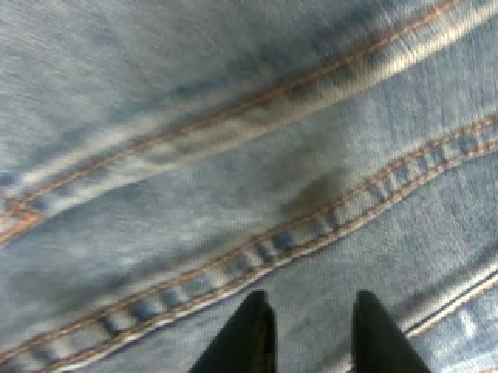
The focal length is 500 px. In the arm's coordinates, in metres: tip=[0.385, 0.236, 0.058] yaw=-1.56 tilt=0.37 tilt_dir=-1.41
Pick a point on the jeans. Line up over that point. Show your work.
Jeans: pixel (211, 76)
Where the gripper would land: (233, 161)
Error right in the image ≈ -0.006 m
Error up in the image ≈ 0.028 m
Image right, in the arm's axes = (cos(yaw), sin(yaw)) = (cos(-1.56), sin(-1.56)) = (0.011, -1.000)
Image up, in the arm's axes = (-sin(yaw), cos(yaw)) = (1.000, 0.011)
Move = error right × image right + error up × image up = -0.006 × (0.011, -1.000) + 0.028 × (1.000, 0.011) = (0.028, 0.006) m
New position = tip + move = (0.385, 0.236) + (0.028, 0.006) = (0.413, 0.242) m
Length of the move = √(0.028² + 0.006²) = 0.029 m
Already lined up (within 0.02 m)? 0.029 ≥ 0.02, so no
